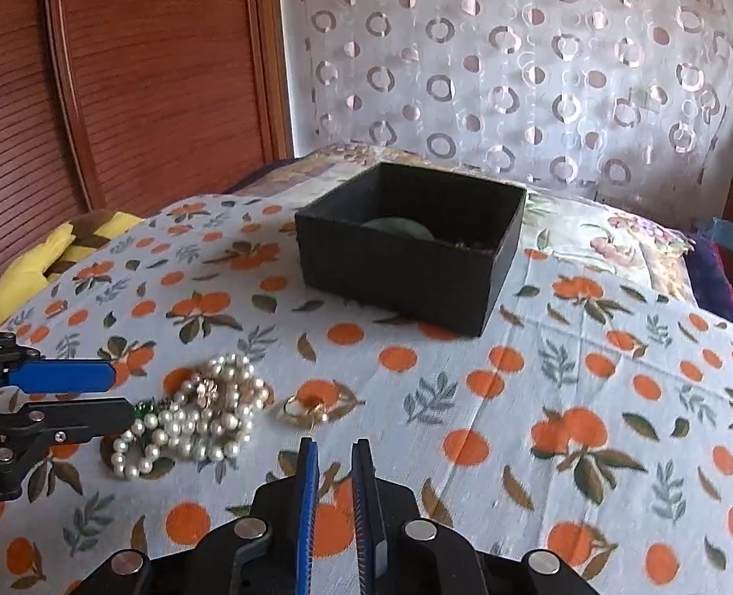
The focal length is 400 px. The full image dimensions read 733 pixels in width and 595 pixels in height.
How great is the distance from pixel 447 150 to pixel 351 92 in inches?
24.53

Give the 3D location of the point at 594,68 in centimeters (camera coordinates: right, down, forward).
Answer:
(109.5, -113.6, 144.0)

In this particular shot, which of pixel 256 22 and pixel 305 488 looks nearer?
pixel 305 488

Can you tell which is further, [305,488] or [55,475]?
[55,475]

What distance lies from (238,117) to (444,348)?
1214 mm

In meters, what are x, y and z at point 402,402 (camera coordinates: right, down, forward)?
(0.019, 0.052, 0.194)

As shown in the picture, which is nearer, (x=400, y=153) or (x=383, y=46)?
(x=400, y=153)

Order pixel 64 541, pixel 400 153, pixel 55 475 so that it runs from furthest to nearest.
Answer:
pixel 400 153
pixel 55 475
pixel 64 541

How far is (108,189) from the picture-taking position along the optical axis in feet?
2.591

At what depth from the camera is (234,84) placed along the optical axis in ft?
3.598

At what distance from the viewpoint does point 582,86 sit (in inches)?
59.87

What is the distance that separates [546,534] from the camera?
132mm

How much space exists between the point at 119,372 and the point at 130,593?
0.670ft

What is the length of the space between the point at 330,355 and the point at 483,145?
2.001m

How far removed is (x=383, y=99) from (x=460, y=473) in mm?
2173

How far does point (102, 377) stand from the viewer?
173 mm

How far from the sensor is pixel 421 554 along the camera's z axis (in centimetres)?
6.8

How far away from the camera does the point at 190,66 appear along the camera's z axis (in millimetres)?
914

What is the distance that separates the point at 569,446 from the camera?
0.548ft

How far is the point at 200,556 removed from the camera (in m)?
0.057

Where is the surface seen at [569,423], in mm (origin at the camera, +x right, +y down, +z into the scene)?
(106, 61, 178)

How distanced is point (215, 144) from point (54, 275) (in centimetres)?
76.1

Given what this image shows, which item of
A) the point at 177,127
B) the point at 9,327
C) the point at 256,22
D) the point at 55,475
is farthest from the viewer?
the point at 256,22
